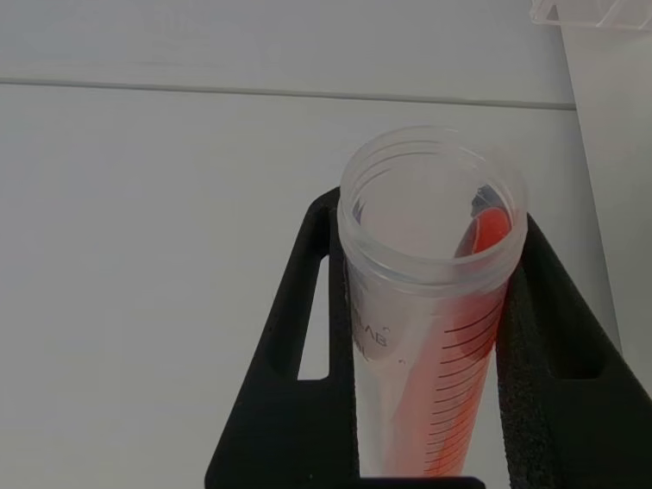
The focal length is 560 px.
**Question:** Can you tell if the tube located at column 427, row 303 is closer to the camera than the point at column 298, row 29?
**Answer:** Yes

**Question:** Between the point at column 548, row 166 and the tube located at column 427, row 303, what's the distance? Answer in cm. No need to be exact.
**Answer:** approx 32 centimetres

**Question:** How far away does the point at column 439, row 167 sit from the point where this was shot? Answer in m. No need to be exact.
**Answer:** Estimated at 0.12 metres.

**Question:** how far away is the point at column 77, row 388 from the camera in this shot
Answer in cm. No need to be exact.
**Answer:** Approximately 33 centimetres.

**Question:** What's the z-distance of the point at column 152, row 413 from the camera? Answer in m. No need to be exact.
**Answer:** 0.32 metres.

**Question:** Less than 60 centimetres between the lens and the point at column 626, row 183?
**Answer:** Yes

